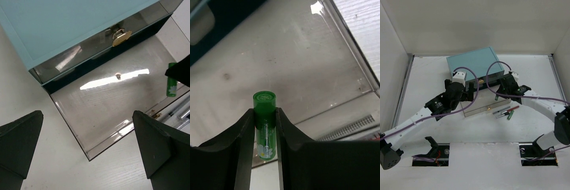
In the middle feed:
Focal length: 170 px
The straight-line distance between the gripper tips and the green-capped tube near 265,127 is 14 millimeters.
